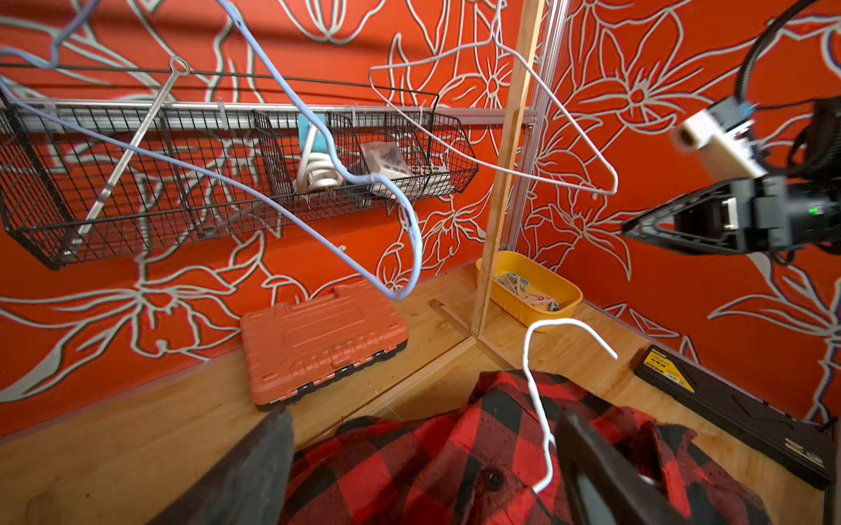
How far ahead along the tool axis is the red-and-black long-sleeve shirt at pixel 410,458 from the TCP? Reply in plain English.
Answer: The along-axis distance from the fingertips to the red-and-black long-sleeve shirt at pixel 410,458 works out to 10.1 centimetres.
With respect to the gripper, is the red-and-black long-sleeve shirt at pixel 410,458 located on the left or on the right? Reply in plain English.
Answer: The side of the gripper that the red-and-black long-sleeve shirt at pixel 410,458 is on is the left.
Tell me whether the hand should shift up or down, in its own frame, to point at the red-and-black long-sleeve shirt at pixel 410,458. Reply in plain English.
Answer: For pointing at the red-and-black long-sleeve shirt at pixel 410,458, the required vertical shift in gripper coordinates is down.
